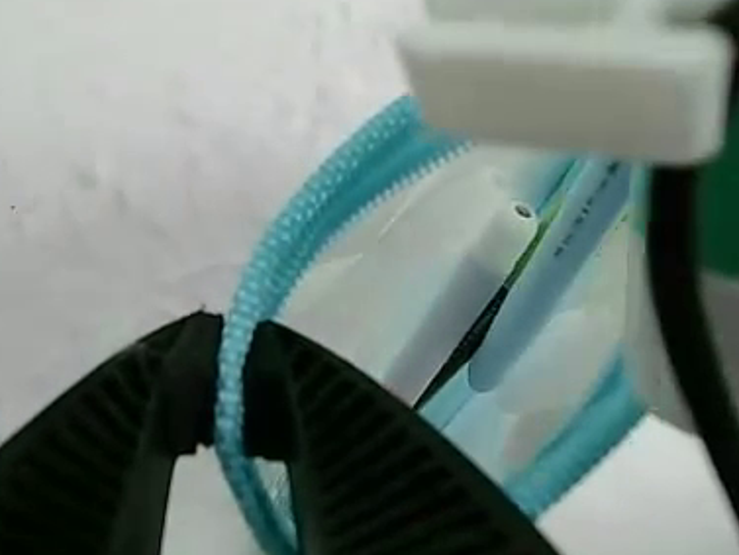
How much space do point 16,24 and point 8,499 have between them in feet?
0.901

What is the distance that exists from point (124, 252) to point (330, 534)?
0.239 meters

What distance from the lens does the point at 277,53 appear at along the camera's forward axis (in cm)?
32.2

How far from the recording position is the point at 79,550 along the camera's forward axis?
86mm

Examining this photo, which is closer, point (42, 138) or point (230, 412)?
point (230, 412)

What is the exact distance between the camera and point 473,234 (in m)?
0.314

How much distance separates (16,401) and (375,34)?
0.185 metres

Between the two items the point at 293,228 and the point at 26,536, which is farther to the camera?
the point at 293,228

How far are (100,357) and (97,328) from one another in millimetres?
10

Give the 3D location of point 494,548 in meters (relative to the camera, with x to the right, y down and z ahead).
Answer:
(0.012, 0.026, 0.090)

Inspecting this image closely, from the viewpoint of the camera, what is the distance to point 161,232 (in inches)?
12.34

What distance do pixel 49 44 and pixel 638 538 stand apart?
0.270 m

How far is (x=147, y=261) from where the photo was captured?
1.024ft

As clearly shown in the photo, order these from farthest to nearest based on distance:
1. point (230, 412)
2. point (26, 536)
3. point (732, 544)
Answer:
point (732, 544) > point (230, 412) > point (26, 536)

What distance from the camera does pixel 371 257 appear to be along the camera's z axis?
12.33 inches

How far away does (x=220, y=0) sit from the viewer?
323 millimetres

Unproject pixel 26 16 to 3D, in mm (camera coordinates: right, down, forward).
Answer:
(-130, -99, 321)

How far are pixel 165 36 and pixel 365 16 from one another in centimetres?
7.5

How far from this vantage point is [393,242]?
314 millimetres

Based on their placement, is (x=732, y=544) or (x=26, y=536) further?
(x=732, y=544)

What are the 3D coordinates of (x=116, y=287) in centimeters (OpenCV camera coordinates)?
(-9.0, 0.4, 31.1)

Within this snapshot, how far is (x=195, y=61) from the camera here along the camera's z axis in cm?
32.1

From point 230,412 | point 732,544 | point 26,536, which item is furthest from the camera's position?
point 732,544
